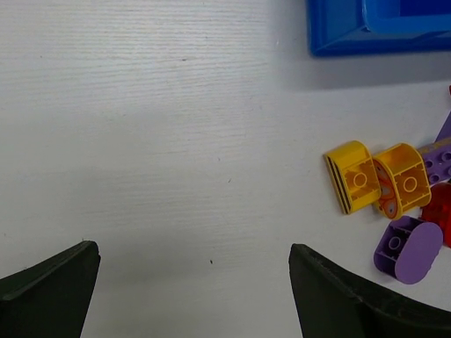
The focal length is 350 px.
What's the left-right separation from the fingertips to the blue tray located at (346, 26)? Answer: 10.8 cm right
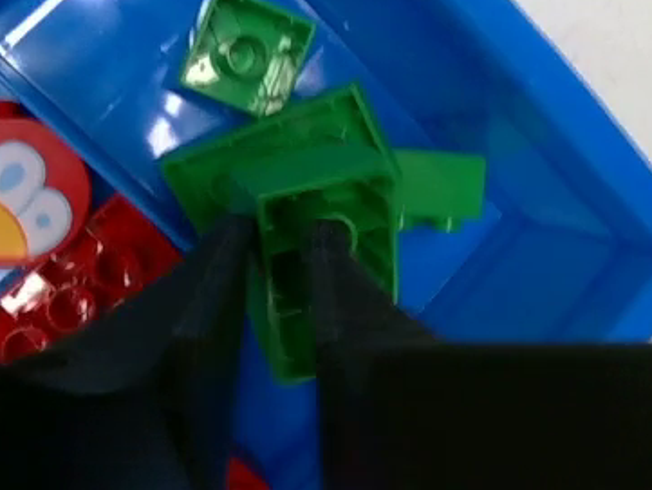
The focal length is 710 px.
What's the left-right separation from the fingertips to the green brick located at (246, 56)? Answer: 1.2 cm left
